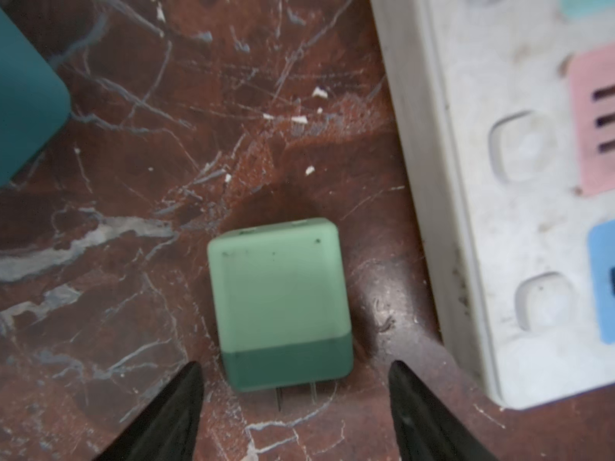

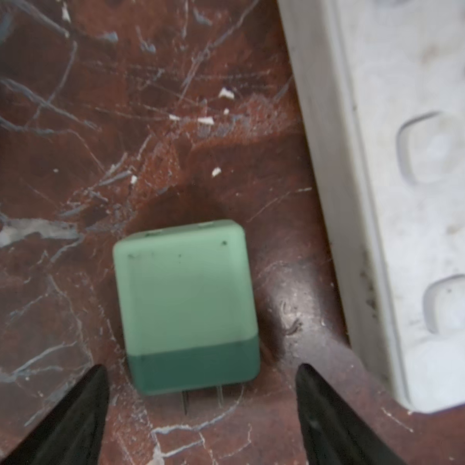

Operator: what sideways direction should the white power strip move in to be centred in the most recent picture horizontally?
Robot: Left.
